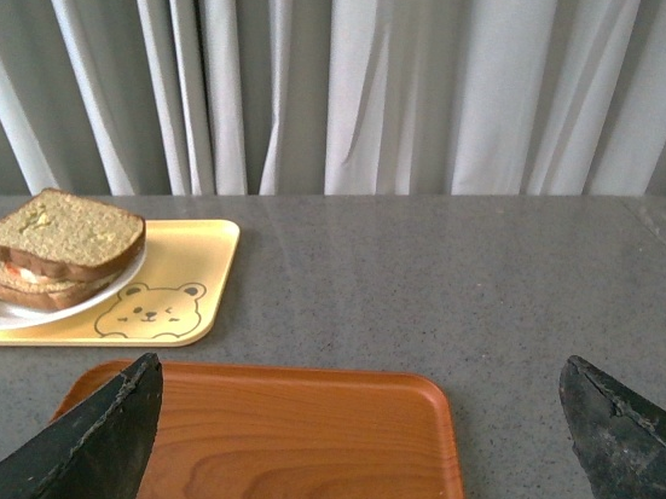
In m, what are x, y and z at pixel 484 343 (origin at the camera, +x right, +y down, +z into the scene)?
(0.140, 0.087, 0.446)

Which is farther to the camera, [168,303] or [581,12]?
[581,12]

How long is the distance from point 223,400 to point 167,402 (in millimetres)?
45

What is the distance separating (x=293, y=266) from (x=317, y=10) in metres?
0.309

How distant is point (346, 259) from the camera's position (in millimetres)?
567

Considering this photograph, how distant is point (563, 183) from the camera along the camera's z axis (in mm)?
671

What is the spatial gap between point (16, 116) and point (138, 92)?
17.2cm

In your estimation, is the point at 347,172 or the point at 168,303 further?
the point at 347,172

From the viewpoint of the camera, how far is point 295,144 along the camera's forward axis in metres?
0.676

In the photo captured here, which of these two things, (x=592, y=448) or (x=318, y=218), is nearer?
(x=592, y=448)

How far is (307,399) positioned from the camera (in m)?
0.388

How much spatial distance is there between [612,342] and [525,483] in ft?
0.616

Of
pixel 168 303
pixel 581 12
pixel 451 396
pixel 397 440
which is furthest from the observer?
pixel 581 12

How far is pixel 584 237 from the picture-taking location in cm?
60.3

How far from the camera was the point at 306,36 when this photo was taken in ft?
1.957

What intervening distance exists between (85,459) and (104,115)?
66.5cm

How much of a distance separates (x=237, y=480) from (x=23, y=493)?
0.980 ft

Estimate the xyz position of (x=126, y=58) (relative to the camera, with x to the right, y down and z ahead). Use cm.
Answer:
(-27.1, -25.0, 62.6)

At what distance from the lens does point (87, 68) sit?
1.974ft

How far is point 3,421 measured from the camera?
1.229 ft

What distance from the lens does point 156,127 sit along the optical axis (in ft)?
2.213

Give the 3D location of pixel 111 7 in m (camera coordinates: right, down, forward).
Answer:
(-0.275, -0.301, 0.594)

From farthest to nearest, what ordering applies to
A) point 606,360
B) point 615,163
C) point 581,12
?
1. point 615,163
2. point 581,12
3. point 606,360
